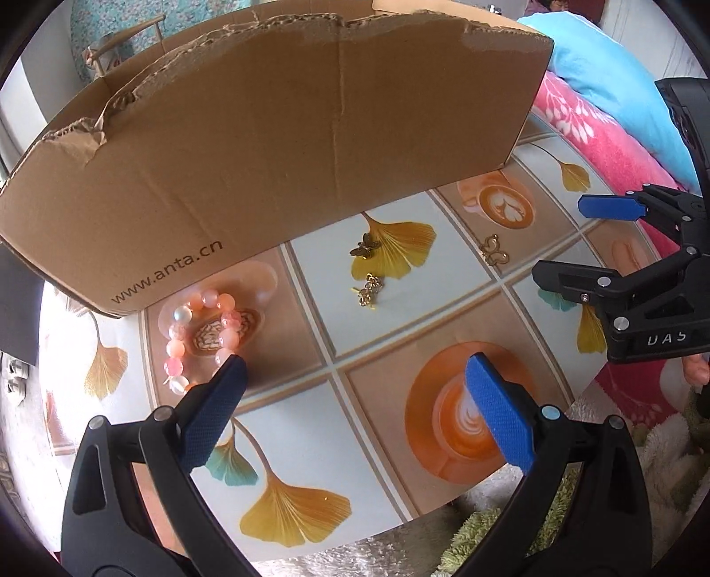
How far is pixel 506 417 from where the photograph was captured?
0.07 meters

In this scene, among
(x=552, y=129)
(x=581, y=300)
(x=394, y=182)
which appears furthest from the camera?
(x=552, y=129)

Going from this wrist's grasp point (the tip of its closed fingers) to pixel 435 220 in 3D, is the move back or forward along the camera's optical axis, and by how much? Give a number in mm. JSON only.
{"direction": "forward", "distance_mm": 22}

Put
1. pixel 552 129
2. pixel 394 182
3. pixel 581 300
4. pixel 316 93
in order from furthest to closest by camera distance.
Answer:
pixel 552 129
pixel 394 182
pixel 581 300
pixel 316 93

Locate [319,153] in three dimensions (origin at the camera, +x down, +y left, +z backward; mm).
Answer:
(-54, 16, -104)

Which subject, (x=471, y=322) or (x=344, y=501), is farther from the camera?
(x=471, y=322)

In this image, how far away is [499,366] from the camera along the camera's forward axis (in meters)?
0.11

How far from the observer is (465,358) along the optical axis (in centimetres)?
11.6

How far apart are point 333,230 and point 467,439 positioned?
12.6 centimetres

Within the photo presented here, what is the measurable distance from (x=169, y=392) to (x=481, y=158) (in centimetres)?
23.1

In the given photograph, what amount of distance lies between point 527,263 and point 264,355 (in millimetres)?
153

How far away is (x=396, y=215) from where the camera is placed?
0.504ft

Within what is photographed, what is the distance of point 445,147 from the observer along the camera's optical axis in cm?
13.4

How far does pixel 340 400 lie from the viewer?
109 mm

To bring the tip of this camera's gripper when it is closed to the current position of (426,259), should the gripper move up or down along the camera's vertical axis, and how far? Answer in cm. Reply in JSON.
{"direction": "up", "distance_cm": 4.7}

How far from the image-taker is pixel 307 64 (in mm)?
66

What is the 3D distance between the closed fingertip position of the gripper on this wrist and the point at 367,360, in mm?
14

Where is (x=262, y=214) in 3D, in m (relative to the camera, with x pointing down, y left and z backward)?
(-0.032, 0.044, -0.119)

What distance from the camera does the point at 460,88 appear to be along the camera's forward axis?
0.323 feet

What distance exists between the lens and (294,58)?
0.204ft

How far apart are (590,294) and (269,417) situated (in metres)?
0.16

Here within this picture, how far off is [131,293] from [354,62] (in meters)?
0.15

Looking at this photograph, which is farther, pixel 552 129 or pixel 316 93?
pixel 552 129

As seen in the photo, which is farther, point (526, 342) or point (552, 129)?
point (552, 129)

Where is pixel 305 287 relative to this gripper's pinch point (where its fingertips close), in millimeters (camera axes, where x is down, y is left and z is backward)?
(-32, 26, -3)

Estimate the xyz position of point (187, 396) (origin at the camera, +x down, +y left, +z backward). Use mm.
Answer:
(39, 59, -75)

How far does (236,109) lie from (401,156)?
8.5cm
